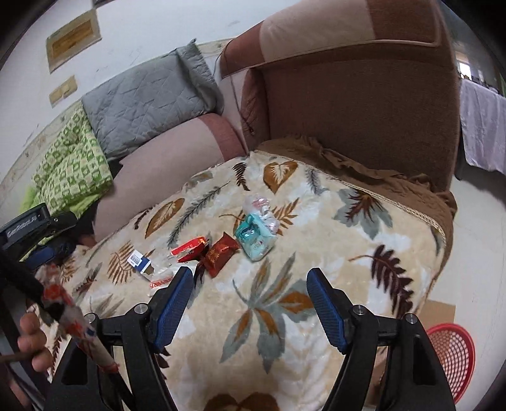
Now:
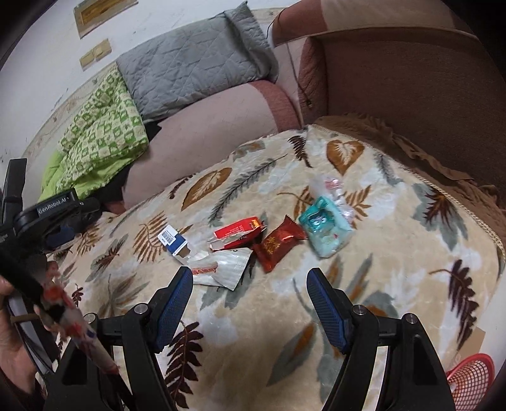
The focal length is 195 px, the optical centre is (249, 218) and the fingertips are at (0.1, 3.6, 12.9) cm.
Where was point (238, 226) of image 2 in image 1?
[189, 244]
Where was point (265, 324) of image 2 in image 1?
[214, 316]
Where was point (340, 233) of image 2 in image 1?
[264, 240]
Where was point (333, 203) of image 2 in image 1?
[260, 217]
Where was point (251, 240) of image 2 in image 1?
[199, 254]
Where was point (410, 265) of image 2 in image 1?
[329, 256]
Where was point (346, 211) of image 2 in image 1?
[272, 222]
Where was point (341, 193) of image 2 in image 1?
[268, 208]
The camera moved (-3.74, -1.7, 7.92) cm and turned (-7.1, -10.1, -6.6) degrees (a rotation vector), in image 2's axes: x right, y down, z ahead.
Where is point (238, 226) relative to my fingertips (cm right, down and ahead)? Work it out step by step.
Match in image 1: (189, 244)
Lens distortion: too large to triangulate
Depth by eye ~ 31.3 cm
Right of the camera = (x - centre x) * depth / focal length = (238 - 249) * 31.3 / 195 = -1.8 cm
Down from the camera = (y - centre y) * depth / focal length = (226 - 218) * 31.3 / 195 = 1.3 cm
Offset = (right, down, depth) - fingertips = (-1.8, 1.3, 31.3) - (0.1, 3.6, 12.9) = (-1.9, -2.3, 18.4) cm
Is that point where the fingertips would close? no
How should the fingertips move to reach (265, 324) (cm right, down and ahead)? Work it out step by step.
Match in image 1: (214, 316)
Lens distortion: large, but it has little effect on this depth
Without the rotation = (214, 316) rotated by (7.1, 10.1, 6.6) degrees = (241, 283)
Shift in y = 283 - 324 = -41 px
Pixels from centre = 283 - 218 = 65 px
Depth = (focal length * move down - pixels from centre * move ahead) / shift = (195 * (-1.7) - 65 * 7.92) / (-41) = (-331.5 - 514.8) / (-41) = -846.3 / (-41) = 20.6 cm
Right of the camera ~ 1.9 cm
Down from the camera ~ 12.5 cm
Offset = (right, down, depth) - fingertips = (1.9, 12.5, 20.6) - (0.1, 3.6, 12.9) = (1.8, 8.9, 7.7) cm
Is that point where the fingertips would close? no
